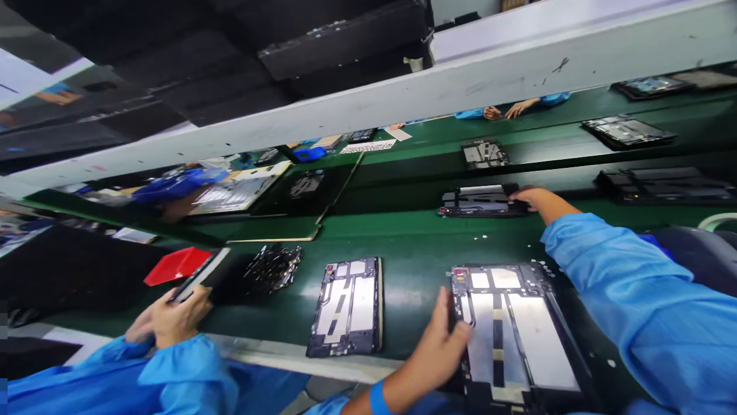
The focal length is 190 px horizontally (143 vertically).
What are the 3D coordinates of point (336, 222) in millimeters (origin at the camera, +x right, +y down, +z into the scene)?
(-104, 69, 718)

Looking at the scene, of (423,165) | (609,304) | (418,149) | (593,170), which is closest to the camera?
(609,304)

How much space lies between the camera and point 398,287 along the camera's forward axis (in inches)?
18.20

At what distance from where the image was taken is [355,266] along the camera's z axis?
53.0cm

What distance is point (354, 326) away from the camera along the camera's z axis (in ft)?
1.392

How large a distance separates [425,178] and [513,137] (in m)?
0.517

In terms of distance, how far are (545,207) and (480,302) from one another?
10.70 inches

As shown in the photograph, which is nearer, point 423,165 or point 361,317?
point 361,317

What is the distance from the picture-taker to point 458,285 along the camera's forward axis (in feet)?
1.040

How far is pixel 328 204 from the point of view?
80.7 centimetres

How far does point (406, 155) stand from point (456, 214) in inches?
20.64

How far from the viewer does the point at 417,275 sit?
45.9 centimetres

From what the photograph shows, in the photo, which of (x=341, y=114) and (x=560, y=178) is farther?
(x=560, y=178)

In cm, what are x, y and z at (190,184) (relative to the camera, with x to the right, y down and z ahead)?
(-111.6, -20.2, 156.4)

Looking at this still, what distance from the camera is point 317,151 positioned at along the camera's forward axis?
3.902 feet

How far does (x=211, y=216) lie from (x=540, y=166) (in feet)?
5.085

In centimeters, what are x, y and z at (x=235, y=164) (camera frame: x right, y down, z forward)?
(-95.7, -43.3, 171.5)

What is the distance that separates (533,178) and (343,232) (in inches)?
26.34

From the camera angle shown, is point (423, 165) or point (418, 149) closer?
point (423, 165)

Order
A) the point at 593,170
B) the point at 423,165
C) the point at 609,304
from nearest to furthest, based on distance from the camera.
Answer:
the point at 609,304, the point at 593,170, the point at 423,165

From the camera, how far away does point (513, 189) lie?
481 mm

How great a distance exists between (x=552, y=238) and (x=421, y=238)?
0.320 m

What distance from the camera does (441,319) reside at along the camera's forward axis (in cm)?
27.8
